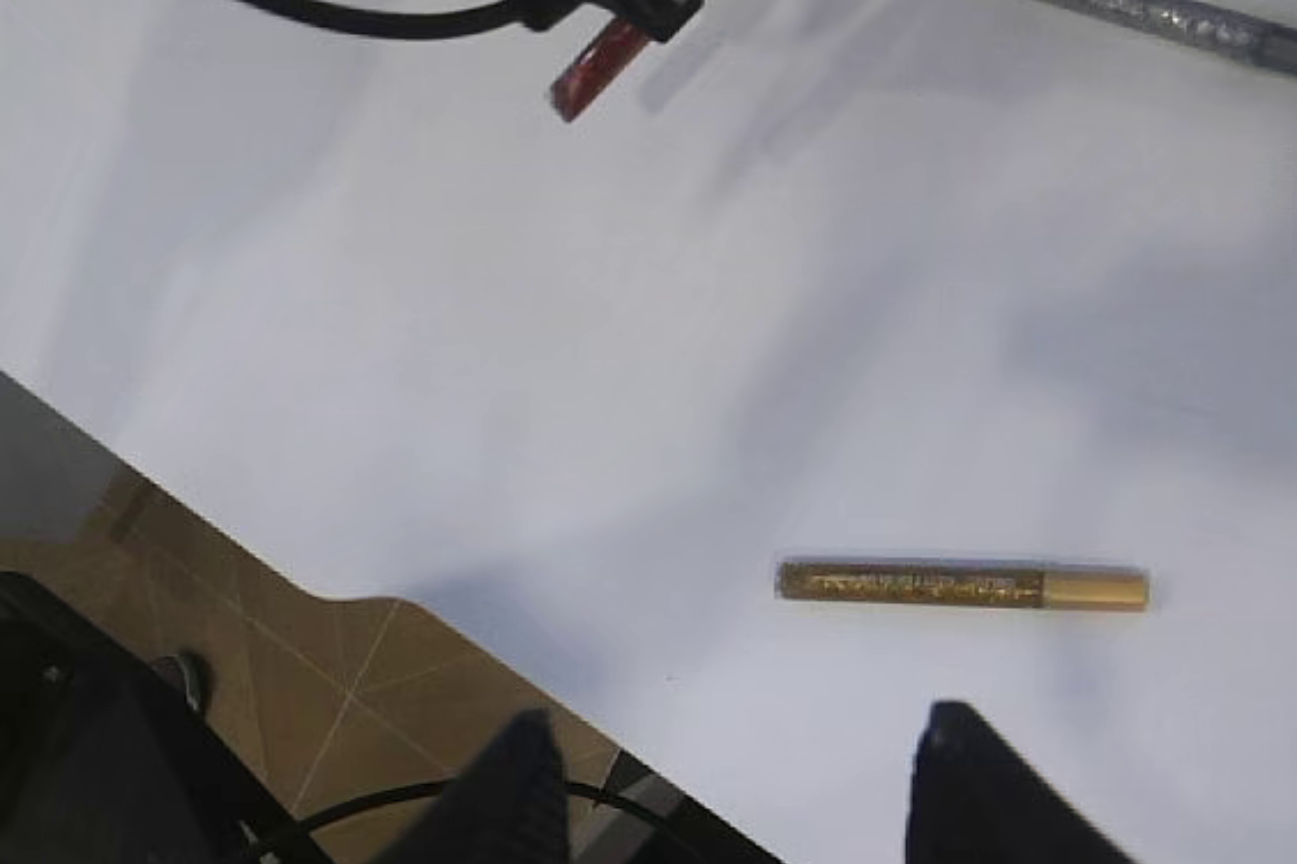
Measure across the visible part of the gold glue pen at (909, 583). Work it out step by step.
Physical size ≈ 13.0 cm
Opposite edges: (777, 578), (1148, 592)
Apparent size = √((1148 - 777)² + (592 - 578)²) = 371 px
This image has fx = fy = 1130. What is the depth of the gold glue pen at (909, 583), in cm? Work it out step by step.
Distance = focal length × physical size / apparent size = 1130 × 13.0 / 371 = 39.6 cm
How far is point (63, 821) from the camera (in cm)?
55.5
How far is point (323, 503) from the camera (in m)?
0.523
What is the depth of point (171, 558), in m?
1.630
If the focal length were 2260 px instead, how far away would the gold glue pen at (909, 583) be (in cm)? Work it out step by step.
Distance = focal length × physical size / apparent size = 2260 × 13.0 / 371 = 79.2 cm
